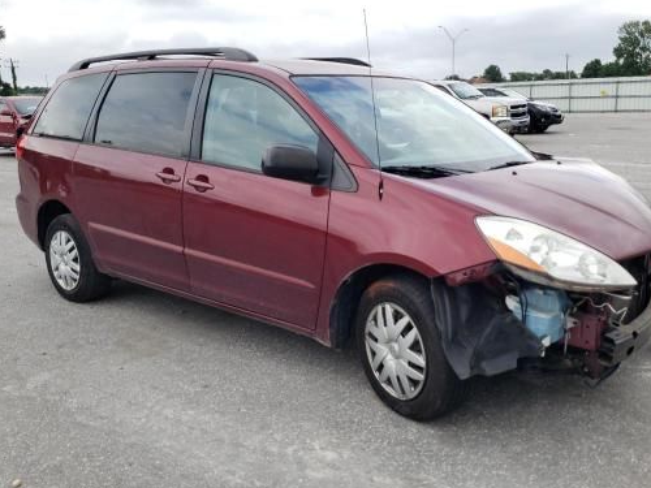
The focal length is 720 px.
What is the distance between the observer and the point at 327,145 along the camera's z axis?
149 inches

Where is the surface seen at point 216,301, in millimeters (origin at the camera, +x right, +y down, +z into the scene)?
(-663, 350, 4455)

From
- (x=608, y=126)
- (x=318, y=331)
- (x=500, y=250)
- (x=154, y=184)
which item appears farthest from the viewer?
(x=608, y=126)

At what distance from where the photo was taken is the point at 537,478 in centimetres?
300

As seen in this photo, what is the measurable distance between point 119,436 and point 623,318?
2.44 metres

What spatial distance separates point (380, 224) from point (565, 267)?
2.91 ft

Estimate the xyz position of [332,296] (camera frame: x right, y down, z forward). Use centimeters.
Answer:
(4, 27, 372)

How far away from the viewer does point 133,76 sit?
5.10 metres

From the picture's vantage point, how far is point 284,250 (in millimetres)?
3918

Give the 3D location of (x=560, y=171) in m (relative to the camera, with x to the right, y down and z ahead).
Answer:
(1.33, -0.41, 4.05)

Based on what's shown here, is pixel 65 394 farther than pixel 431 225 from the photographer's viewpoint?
Yes

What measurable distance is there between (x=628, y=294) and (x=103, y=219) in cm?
354

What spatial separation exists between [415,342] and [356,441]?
54 centimetres

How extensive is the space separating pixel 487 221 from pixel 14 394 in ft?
8.93

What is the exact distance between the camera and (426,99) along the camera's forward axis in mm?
4626

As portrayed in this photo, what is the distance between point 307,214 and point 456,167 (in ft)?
2.75

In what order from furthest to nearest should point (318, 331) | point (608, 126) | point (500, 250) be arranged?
point (608, 126)
point (318, 331)
point (500, 250)

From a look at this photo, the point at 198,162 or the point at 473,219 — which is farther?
the point at 198,162

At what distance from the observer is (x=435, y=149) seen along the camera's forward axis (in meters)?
4.08

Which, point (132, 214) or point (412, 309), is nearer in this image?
point (412, 309)

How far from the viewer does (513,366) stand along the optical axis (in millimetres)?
3162

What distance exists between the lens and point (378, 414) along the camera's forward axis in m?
3.62

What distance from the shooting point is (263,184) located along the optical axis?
402 centimetres
